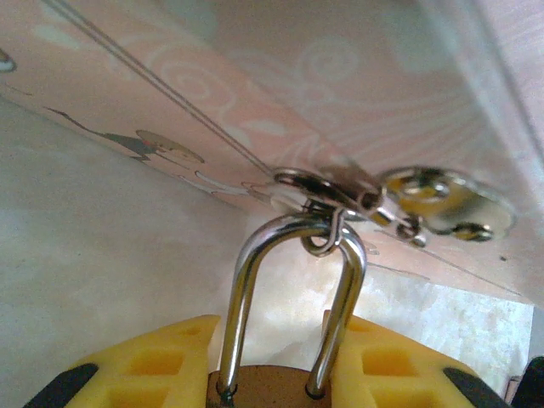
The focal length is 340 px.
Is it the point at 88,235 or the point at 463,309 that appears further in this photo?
the point at 463,309

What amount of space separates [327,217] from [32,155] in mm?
68

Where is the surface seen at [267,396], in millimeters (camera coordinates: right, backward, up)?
(0, -75, -43)

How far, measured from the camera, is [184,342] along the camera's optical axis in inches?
2.87

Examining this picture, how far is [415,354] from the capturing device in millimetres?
68

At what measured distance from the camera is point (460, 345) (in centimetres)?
25.9

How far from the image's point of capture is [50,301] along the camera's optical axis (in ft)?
0.262

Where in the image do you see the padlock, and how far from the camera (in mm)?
(264, 387), 77 mm

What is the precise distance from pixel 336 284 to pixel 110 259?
0.325ft

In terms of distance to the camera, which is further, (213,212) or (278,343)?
(278,343)

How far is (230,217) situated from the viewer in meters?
0.112

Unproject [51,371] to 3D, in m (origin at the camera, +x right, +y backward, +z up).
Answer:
(-0.052, -0.081, -0.040)

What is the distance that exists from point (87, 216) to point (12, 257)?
0.018 meters

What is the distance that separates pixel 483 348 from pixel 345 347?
0.997 feet

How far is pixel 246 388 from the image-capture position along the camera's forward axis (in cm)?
7.7

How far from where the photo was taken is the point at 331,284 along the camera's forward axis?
15.0 cm

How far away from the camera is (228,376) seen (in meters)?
0.076
